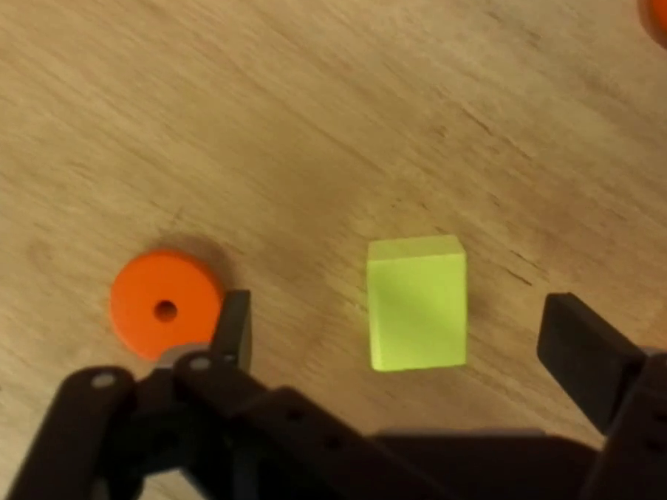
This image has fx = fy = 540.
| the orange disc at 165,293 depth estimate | 168 mm |
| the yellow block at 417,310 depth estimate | 158 mm |
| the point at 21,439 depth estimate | 185 mm |
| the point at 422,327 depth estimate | 160 mm |
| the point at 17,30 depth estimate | 157 mm |
